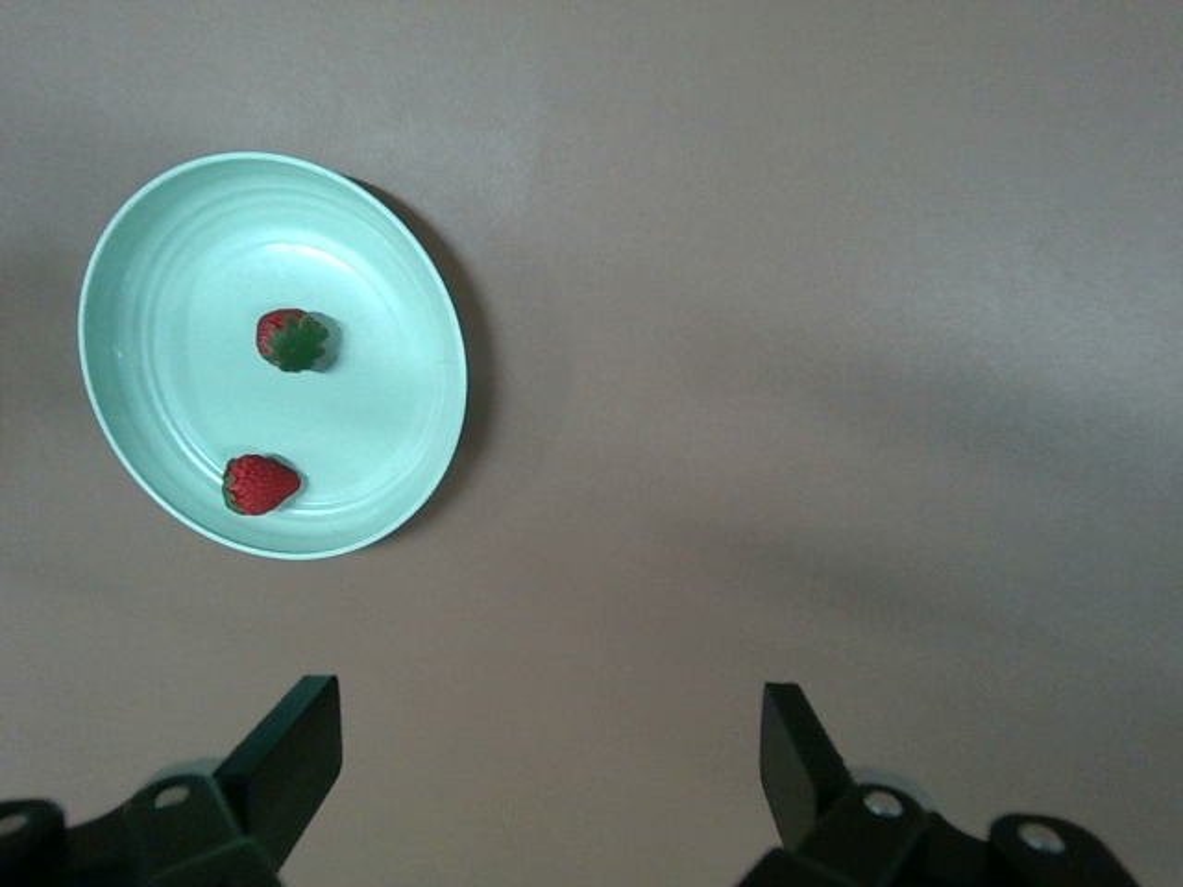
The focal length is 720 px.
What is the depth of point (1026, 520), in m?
0.351
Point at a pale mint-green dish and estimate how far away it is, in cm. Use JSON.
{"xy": [231, 239], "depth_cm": 35.1}
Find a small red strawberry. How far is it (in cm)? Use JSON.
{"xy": [256, 481], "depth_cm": 36.4}
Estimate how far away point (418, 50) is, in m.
0.327
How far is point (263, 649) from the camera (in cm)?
41.8
